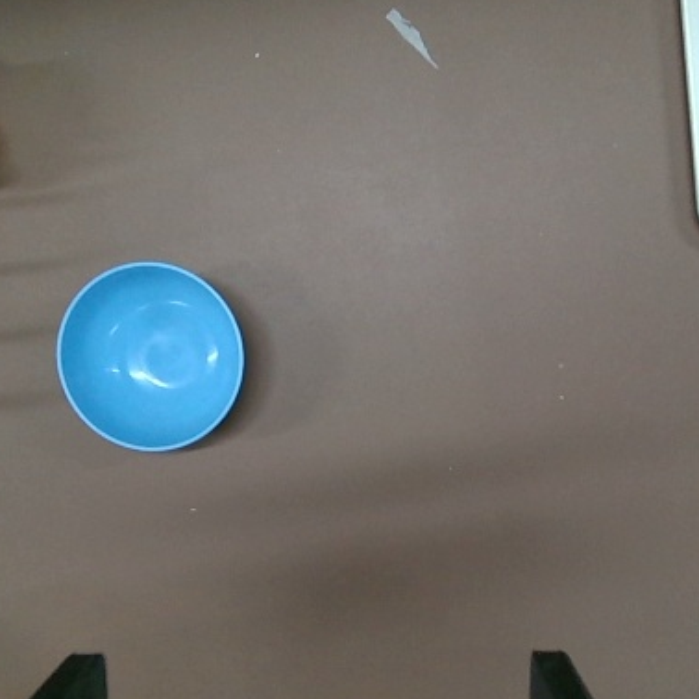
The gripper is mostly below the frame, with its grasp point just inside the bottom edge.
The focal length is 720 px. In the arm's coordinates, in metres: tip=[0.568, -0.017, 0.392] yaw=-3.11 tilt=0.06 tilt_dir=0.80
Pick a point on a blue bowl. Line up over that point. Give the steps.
Blue bowl: at (148, 341)
Where the gripper would land: (377, 409)
Offset right in the picture ≈ -0.173 m
Offset up in the picture ≈ 0.057 m
Picture right, in the arm's axes = (cos(yaw), sin(yaw)) = (cos(-3.11), sin(-3.11)) = (-1.000, -0.032)
Picture up, in the arm's axes = (-sin(yaw), cos(yaw)) = (0.032, -1.000)
Move = offset right × picture right + offset up × picture up = -0.173 × (-1.000, -0.032) + 0.057 × (0.032, -1.000) = (0.175, -0.051) m
New position = tip + move = (0.568, -0.017) + (0.175, -0.051) = (0.743, -0.068) m
Length of the move = √(0.175² + (-0.051)²) = 0.182 m
Already lined up (within 0.02 m)? 0.182 ≥ 0.02, so no
